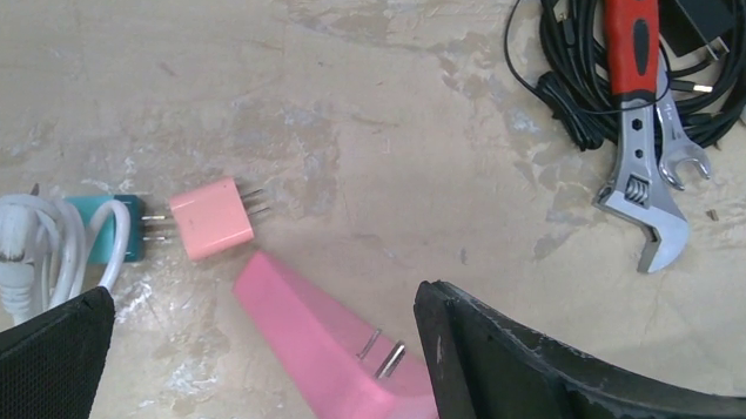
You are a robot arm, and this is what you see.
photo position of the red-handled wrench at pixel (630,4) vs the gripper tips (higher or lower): higher
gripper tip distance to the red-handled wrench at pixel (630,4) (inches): 14
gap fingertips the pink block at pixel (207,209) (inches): 6
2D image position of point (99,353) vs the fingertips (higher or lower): lower
